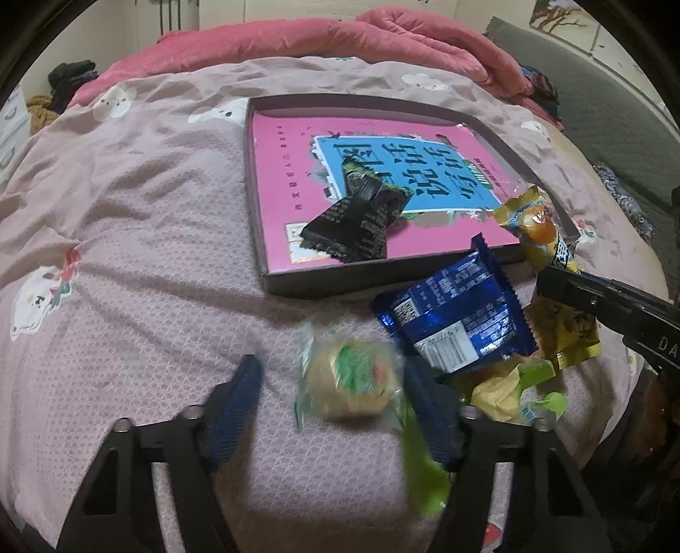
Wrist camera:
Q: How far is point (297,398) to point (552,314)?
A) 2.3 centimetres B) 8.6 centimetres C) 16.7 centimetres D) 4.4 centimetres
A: C)
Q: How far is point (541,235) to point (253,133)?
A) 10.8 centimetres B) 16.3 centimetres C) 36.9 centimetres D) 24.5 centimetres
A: D)
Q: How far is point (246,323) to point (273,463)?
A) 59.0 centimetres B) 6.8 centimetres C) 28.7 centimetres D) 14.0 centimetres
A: B)
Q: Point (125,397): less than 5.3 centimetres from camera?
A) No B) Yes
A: A)
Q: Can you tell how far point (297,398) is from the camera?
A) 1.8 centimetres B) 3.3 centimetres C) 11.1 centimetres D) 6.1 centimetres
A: C)
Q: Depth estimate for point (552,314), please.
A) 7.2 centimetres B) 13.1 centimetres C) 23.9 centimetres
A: B)
